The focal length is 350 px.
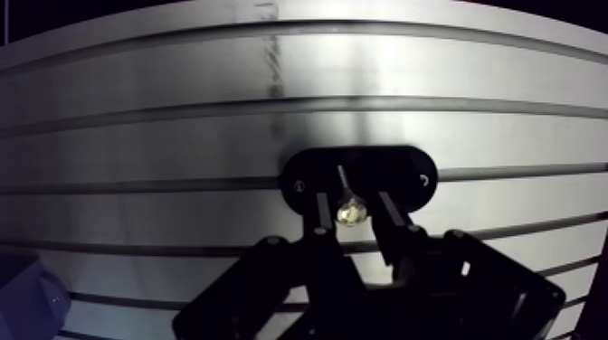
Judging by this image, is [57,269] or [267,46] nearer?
[267,46]

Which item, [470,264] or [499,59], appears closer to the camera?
[470,264]

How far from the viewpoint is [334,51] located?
0.681 ft

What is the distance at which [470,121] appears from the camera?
0.22 m

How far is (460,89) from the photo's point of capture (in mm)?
212

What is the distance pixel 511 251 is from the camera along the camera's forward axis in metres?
0.24

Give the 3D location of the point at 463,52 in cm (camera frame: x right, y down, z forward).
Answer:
(11.8, -8.3, 20.6)

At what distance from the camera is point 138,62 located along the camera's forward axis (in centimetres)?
20.8

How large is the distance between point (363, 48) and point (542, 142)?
0.533 ft

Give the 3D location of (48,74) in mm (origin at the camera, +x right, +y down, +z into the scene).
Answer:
(-183, -75, 208)

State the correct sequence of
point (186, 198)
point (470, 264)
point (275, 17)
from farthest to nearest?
point (186, 198), point (275, 17), point (470, 264)

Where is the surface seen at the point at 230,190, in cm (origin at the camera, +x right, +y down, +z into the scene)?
(-4.1, 1.1, 23.2)

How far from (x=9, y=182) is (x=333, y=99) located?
0.28 meters

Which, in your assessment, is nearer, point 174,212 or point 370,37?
point 370,37

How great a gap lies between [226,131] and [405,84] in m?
0.12

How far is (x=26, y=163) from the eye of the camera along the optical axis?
224mm

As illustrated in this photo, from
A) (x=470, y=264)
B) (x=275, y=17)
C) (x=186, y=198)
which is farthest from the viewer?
(x=186, y=198)

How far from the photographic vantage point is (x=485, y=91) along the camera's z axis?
0.21 metres

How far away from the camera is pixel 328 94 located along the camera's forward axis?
0.21 m

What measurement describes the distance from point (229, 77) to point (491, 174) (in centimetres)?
20.3

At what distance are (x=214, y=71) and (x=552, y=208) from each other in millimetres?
289

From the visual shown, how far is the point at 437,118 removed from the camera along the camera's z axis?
0.22 m

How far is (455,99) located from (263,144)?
13.6 cm
